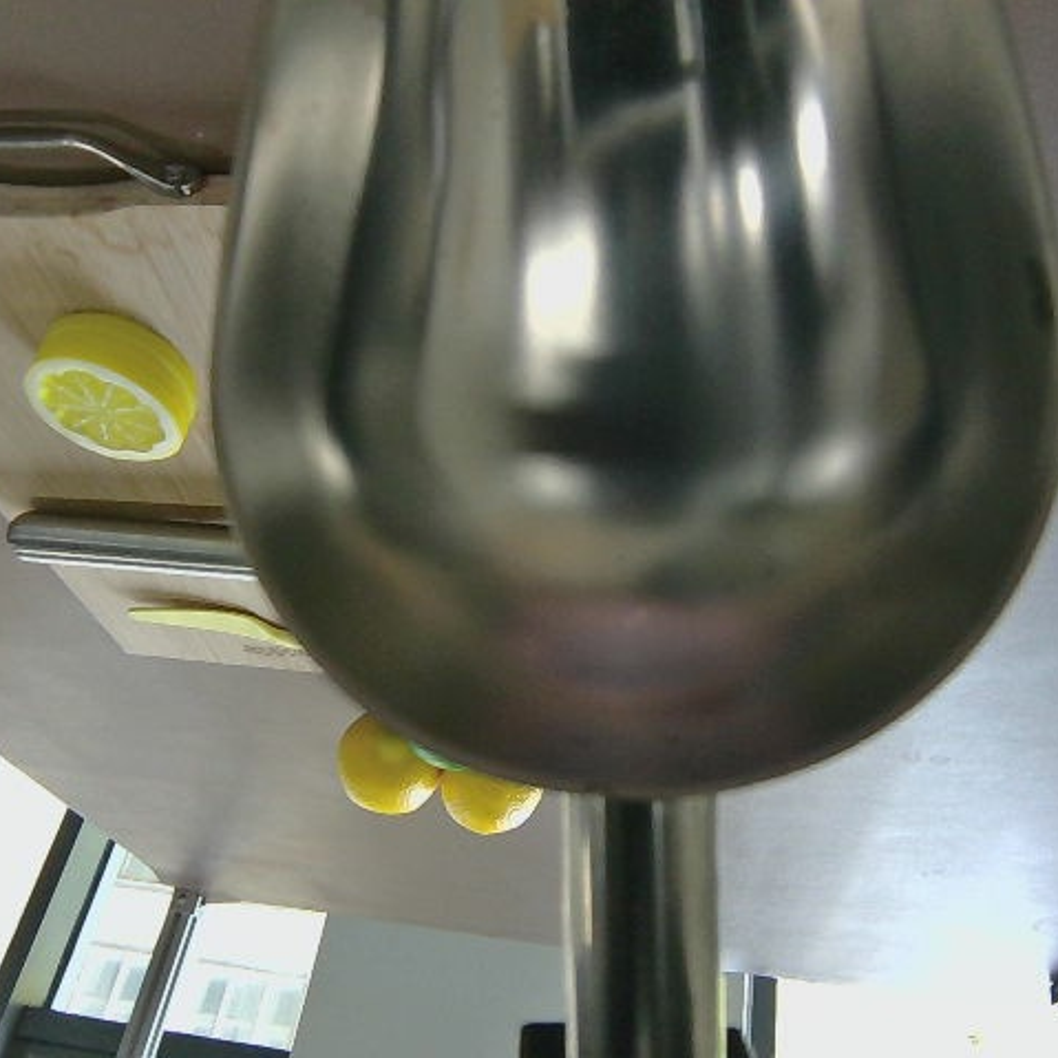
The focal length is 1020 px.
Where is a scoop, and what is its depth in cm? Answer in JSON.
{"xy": [641, 372], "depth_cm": 10.3}
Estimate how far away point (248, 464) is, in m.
0.120
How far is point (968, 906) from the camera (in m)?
0.797
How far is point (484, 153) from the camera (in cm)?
10.4
